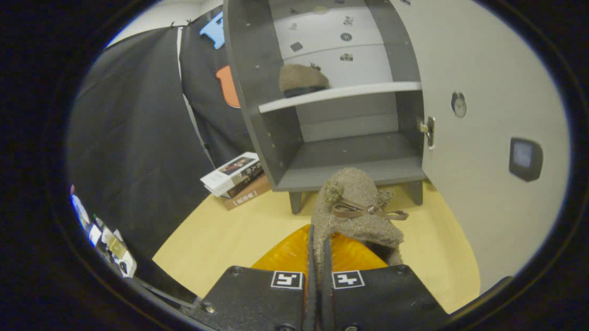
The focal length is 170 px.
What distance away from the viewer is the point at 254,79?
1.096 ft

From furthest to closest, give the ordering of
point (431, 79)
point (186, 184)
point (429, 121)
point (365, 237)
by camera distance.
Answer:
point (186, 184)
point (429, 121)
point (431, 79)
point (365, 237)

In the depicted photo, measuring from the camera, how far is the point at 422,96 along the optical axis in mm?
240

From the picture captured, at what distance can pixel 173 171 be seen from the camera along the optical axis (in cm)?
79.5

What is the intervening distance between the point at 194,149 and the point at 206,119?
22.2cm

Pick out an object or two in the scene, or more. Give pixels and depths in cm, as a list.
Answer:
- shoe cabinet (337, 140): 57.4 cm
- fuzzy shoe (355, 214): 12.8 cm

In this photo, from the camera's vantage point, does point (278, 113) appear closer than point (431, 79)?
No

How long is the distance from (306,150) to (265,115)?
22.5 centimetres

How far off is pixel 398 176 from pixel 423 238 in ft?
0.617

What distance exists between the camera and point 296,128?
0.563 meters

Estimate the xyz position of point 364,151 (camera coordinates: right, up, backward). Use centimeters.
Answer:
(20.1, 4.6, -46.1)

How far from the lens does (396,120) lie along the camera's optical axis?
490 millimetres

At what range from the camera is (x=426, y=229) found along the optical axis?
283 mm

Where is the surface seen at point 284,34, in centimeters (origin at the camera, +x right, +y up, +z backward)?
(-5.7, 51.1, -41.0)

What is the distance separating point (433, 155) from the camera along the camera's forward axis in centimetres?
24.1

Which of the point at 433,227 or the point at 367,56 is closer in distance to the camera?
the point at 433,227

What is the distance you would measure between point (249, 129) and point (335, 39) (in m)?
0.435

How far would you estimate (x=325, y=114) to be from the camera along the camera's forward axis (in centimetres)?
55.7
